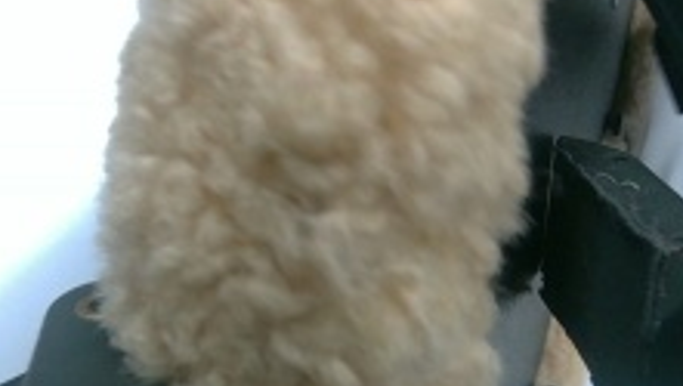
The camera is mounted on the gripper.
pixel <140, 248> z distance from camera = 70 mm
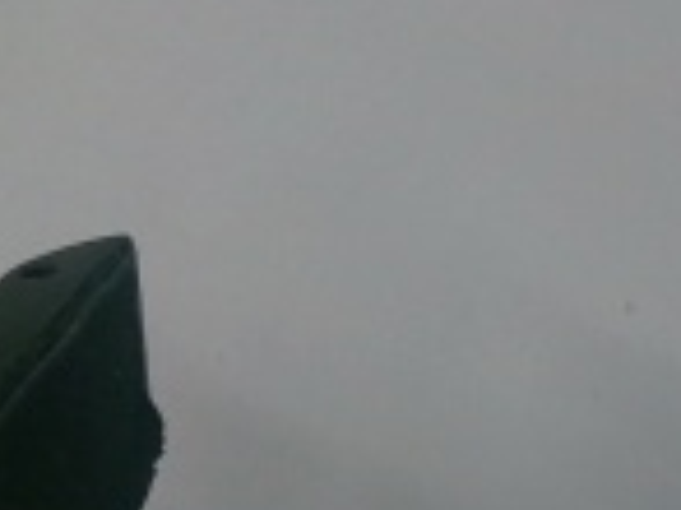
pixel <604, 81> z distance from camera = 204 mm
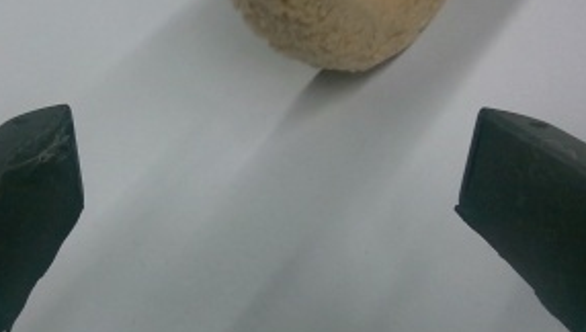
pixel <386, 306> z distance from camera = 138 mm
